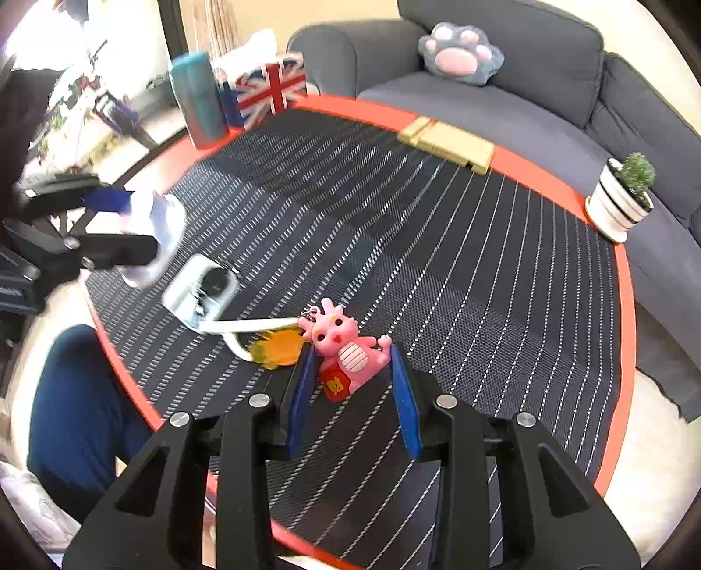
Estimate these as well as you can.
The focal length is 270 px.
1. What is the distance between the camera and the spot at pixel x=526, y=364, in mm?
Somewhere near 174 mm.
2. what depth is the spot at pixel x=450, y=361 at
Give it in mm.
Maybe 181 mm.
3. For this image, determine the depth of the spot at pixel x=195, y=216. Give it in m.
The camera is 0.261 m from the spot at pixel x=195, y=216.
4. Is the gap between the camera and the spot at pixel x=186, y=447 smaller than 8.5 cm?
Yep.
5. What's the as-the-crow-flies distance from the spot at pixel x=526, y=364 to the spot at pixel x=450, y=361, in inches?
The distance is about 2.7 in.
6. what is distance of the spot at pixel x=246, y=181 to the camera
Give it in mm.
I'd say 282 mm.
